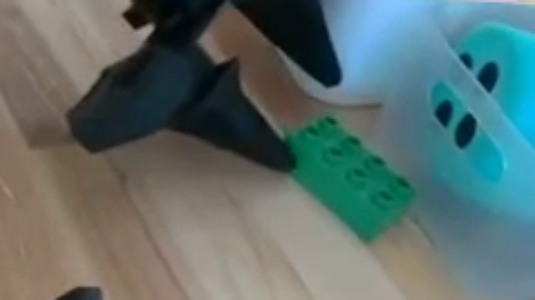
Measure the width of the green brick at (363,191) from the image. Give it in centimetres. No need to be exact. Write numbers in words.
=> Three centimetres
how long is the thing, the green brick at (363,191)
Give it in centimetres. No need to be exact. Write numbers in words.
=> Six centimetres
Camera-to-green brick at (363,191) range? Give it in centimetres. No need to be exact. Write numbers in words.
=> Thirty-five centimetres
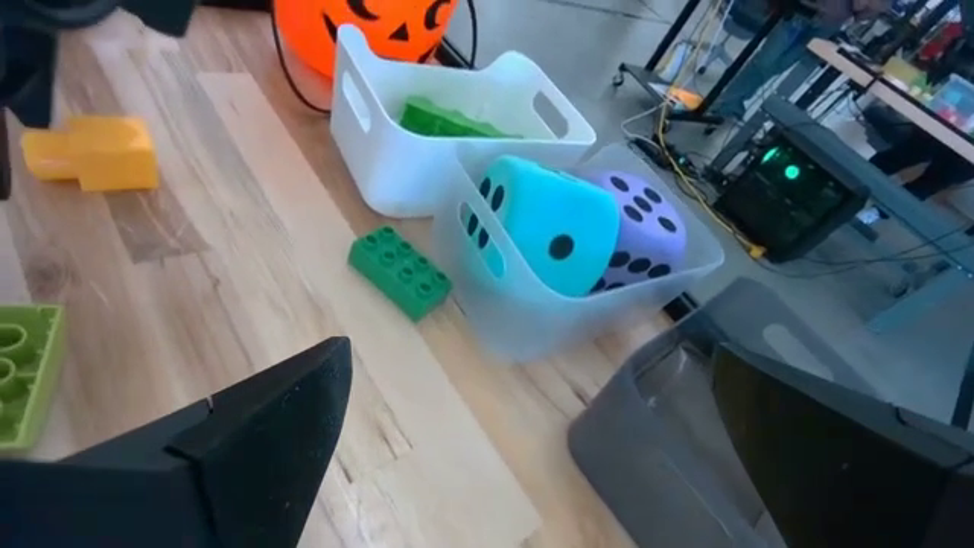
Camera-to-green brick at (390,264) range? Give it in centimetres. No need to be exact. Write numbers in words.
=> Thirty-two centimetres
